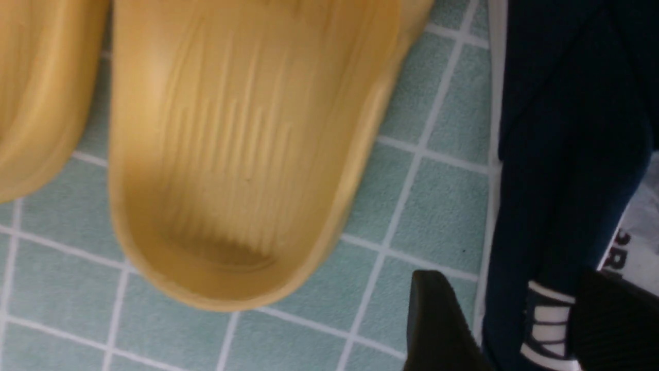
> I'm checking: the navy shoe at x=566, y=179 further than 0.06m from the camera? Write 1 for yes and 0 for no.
1
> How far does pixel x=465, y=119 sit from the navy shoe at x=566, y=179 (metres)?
0.038m
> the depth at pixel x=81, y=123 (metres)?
0.167m
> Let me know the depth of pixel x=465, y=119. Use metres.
0.162m
